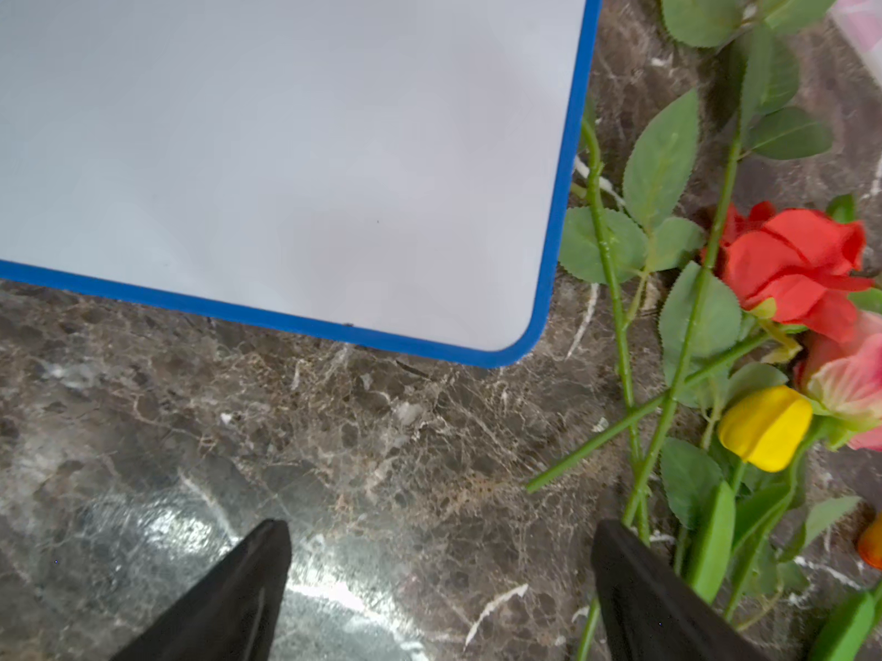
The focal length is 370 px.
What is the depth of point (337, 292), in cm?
12.9
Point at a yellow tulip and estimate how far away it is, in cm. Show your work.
Pixel: (766, 423)
Opposite edges: (744, 460), (785, 386)
Apparent span = √((785 - 744)² + (460 - 386)²) = 85 px
Real span ≈ 4.3 cm
Distance from the camera = focal length × real span / apparent span = 370 × 4.3 / 85 = 18.7 cm
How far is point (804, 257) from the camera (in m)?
0.173
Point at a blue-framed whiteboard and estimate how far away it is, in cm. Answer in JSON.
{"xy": [306, 168], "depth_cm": 12.8}
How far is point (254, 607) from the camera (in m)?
0.078
